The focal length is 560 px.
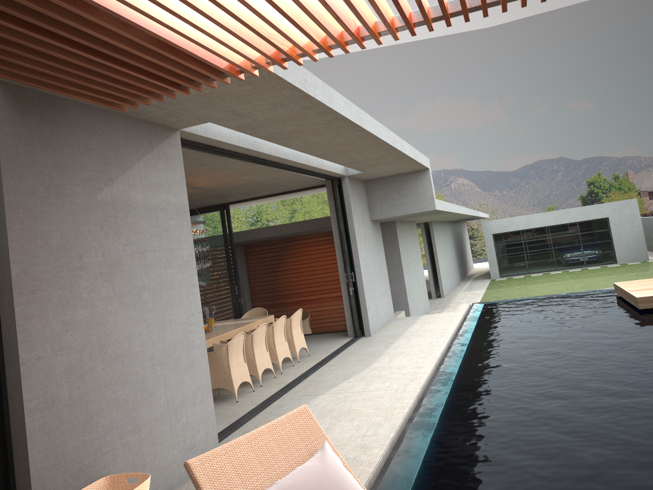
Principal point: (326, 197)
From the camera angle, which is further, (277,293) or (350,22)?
(277,293)

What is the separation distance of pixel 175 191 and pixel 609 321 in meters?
7.46

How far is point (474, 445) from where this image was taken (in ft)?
15.8

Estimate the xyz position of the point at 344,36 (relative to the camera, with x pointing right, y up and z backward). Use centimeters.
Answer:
(12, 104, -362)

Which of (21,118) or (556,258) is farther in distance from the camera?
(556,258)

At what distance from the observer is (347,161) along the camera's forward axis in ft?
31.6

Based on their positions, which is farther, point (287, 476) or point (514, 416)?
point (514, 416)

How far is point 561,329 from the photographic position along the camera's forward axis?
915 centimetres

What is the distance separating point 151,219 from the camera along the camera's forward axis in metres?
5.13

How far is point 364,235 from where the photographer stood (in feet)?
39.7

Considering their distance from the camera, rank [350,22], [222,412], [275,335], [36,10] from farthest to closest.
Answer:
[275,335] → [222,412] → [350,22] → [36,10]

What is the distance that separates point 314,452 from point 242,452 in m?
0.36

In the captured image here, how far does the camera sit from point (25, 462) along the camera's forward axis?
3533mm

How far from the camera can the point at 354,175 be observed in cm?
1165

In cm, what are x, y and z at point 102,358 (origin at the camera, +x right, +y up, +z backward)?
(-169, -121, -426)

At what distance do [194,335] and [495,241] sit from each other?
2364 centimetres

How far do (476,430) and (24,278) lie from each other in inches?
157

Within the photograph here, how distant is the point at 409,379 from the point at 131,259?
4.18 metres

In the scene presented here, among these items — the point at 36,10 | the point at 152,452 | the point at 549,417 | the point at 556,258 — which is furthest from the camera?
the point at 556,258

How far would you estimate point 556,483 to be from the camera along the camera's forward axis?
12.8 ft

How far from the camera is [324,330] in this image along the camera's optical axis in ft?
53.4

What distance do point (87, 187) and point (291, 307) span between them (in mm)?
12695

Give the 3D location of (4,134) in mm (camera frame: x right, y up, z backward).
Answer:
(-2151, 419, -3768)
